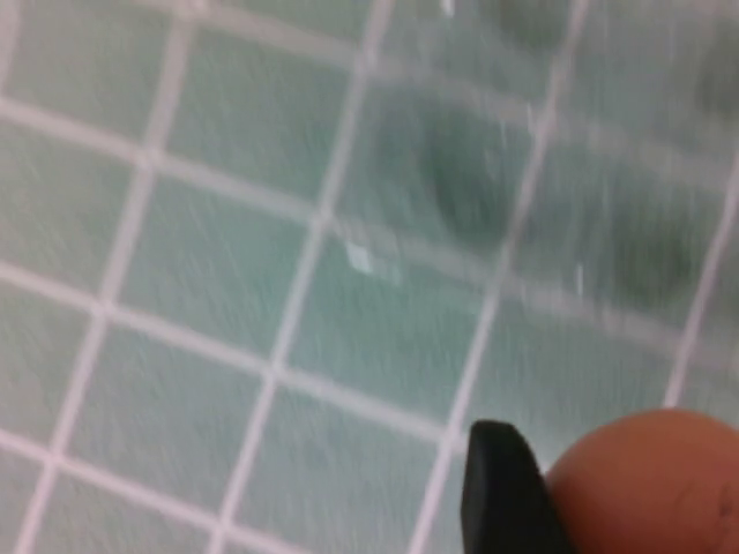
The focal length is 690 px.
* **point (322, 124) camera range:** 7.4 in.
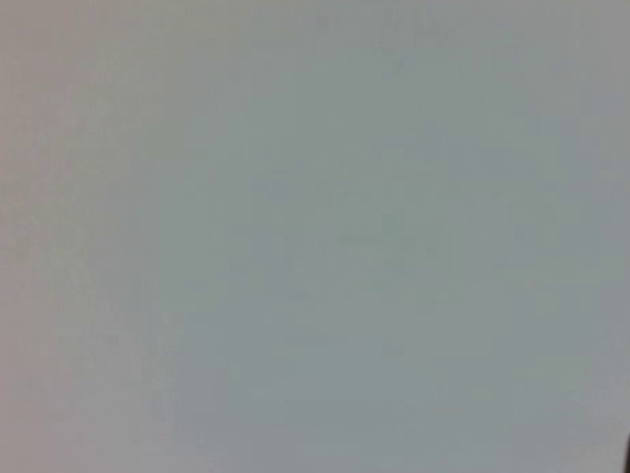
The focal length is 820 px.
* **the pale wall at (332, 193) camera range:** 20.1 in.
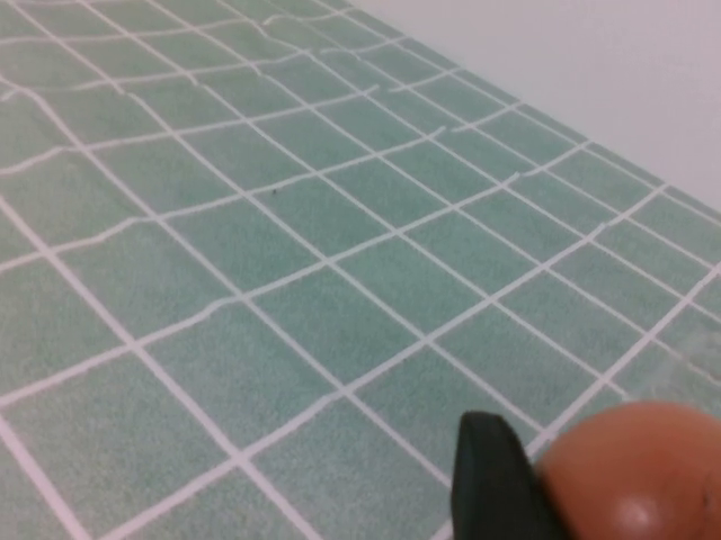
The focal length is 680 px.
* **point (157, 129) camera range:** 11.1 in.
